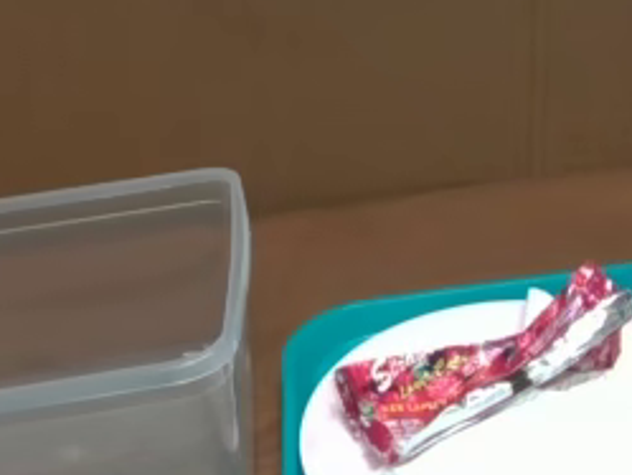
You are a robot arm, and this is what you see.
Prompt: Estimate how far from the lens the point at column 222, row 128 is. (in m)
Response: About 0.601 metres.

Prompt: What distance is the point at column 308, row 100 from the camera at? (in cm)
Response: About 59.3 centimetres.

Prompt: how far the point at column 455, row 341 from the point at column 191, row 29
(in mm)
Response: About 302 millimetres.

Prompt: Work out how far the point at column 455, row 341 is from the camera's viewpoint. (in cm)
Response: About 39.1 centimetres.

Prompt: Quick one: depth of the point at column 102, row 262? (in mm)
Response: About 438 millimetres.

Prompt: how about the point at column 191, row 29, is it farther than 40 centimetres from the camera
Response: Yes.

